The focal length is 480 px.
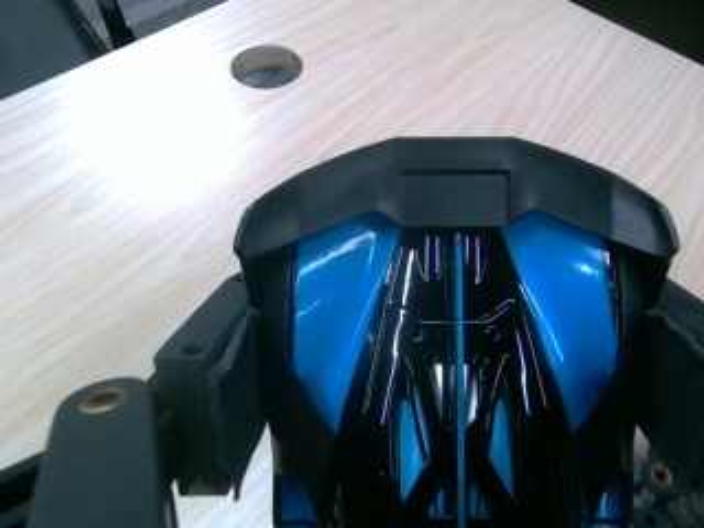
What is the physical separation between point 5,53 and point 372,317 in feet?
2.758

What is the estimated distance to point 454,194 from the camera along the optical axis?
7.5 cm

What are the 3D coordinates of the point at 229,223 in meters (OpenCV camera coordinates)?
(-0.066, -0.022, 0.270)

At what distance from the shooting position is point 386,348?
7.7cm

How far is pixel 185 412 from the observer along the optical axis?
0.230 feet

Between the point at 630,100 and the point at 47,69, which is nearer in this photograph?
the point at 630,100

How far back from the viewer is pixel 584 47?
366 mm

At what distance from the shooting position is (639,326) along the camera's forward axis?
0.074 metres

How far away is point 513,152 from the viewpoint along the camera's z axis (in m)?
0.073

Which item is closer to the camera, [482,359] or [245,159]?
[482,359]

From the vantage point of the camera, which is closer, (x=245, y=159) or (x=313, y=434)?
(x=313, y=434)

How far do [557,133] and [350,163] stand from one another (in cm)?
28.3

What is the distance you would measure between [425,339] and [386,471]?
22mm

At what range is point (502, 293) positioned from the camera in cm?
7.4

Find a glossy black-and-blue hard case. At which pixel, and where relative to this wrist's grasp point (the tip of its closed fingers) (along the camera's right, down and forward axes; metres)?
(447, 331), offset (-0.005, 0.003, -0.037)

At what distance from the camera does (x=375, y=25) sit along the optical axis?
37.3cm

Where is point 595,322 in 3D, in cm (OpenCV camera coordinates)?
(3.9, 0.9, 7.3)

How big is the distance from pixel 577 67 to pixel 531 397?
359mm
